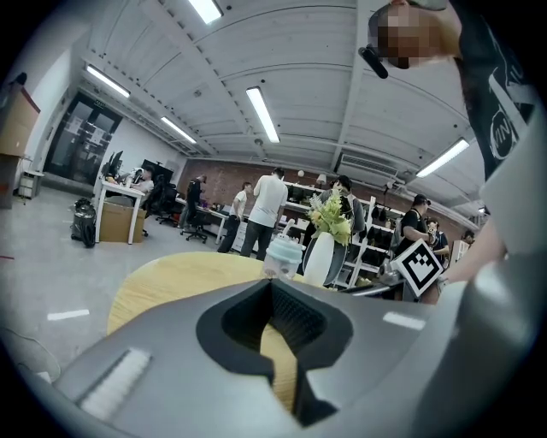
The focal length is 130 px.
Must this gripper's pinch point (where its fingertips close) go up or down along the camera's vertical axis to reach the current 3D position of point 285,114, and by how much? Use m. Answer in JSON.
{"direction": "up", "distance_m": 2.077}

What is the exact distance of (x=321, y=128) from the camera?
2.222 m

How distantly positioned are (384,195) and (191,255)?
422.8 cm

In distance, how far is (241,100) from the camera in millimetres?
1981

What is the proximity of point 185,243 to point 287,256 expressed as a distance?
292.4 cm

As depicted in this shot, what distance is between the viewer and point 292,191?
9.481 feet

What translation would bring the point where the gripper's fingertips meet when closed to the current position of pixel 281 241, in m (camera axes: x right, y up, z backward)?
(0.018, -0.009, -0.212)

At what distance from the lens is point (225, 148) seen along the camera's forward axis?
424.5cm

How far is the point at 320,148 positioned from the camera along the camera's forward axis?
2.863 m

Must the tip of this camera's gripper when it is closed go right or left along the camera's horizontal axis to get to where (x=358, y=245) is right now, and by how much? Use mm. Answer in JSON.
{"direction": "right", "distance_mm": 1840}

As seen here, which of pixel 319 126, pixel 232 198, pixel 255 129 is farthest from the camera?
pixel 232 198

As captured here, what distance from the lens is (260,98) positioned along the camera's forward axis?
4.908 ft

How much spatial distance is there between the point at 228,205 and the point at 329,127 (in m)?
3.480

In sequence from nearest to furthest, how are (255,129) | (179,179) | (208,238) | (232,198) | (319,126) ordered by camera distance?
(319,126), (255,129), (208,238), (232,198), (179,179)

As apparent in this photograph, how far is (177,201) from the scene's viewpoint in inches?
149.89

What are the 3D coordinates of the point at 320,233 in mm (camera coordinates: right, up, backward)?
(171, -58, -425)

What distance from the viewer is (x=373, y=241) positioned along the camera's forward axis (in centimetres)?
228.8

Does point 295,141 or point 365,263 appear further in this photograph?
point 295,141

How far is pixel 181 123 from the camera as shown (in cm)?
288.2

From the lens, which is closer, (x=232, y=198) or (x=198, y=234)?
(x=198, y=234)

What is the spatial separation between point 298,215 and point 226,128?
10.138 ft

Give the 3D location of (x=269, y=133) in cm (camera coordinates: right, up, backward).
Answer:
(-3.2, 166.4, -230.9)

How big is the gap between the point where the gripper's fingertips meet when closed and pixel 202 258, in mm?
372

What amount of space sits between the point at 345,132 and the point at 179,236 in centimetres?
415.4

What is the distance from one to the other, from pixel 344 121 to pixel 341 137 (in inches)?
16.16

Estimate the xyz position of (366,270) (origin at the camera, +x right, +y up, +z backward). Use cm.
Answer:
(214.6, -121.3, -240.5)

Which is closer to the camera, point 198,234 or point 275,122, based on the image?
point 275,122
